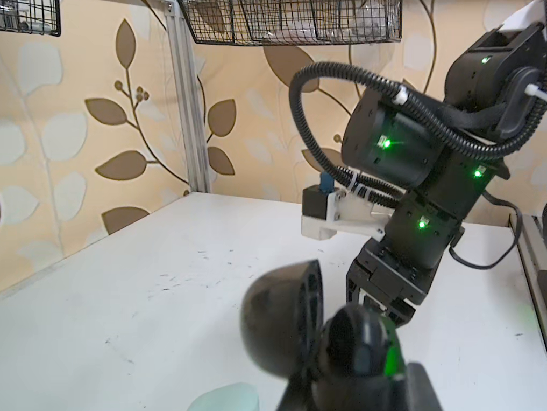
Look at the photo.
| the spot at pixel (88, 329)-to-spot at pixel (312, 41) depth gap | 11.8 centimetres |
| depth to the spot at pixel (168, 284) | 56.8 centimetres |
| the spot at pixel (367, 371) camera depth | 7.2 centimetres |
